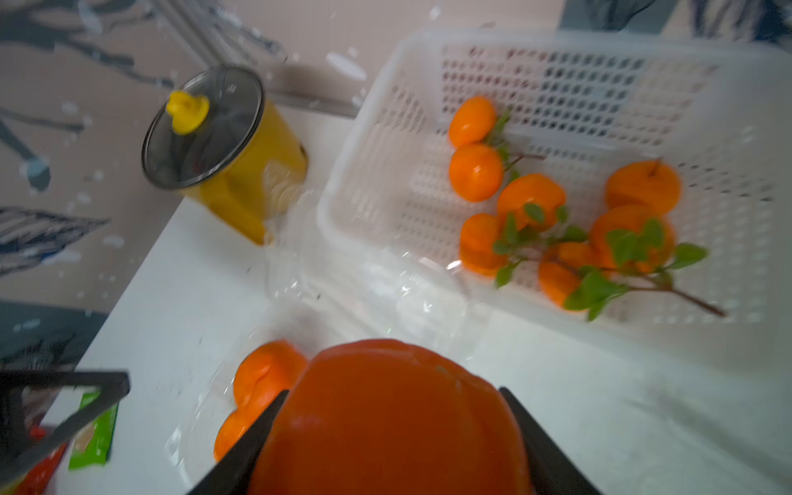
### The arm sets a ruler down so it separates the larger orange at <534, 188> from the lid. Which side of the ruler is the larger orange at <534, 188> on in the image, left or right?
Right

### With the gripper at the image centre, which of its sides is more likely to bump the lid, right or left?
Left

### To photograph it on a seamless paper sweep, which of the lid or the larger orange at <534, 188> would need the shorter sheet?
The larger orange

